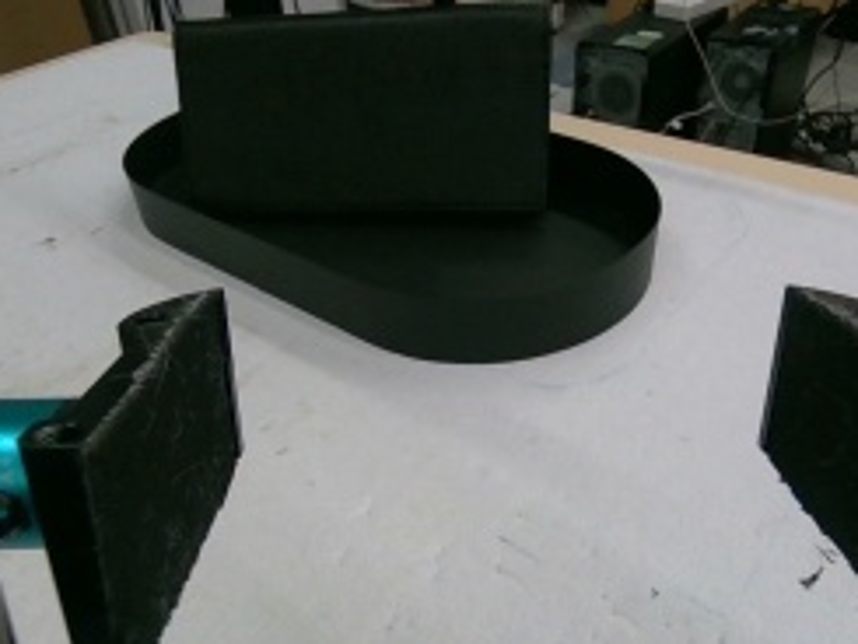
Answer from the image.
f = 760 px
### I'm about to grab the black wallet at (355, 110). How wide is it?
9.0 cm

### The black wallet at (355, 110) — how long is it?
18.1 cm

### What's the distance from my viewpoint to the black wallet at (355, 110)?
36.5 cm

